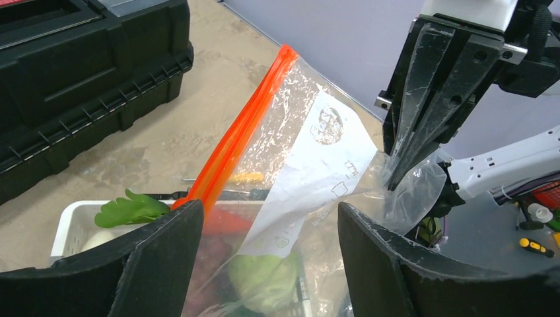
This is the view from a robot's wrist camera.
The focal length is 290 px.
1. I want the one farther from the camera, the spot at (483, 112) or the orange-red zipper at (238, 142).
That's the spot at (483, 112).
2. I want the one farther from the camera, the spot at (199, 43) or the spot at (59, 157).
That's the spot at (199, 43).
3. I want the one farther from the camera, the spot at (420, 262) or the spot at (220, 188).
That's the spot at (220, 188).
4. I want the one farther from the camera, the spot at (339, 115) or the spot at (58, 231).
That's the spot at (58, 231).
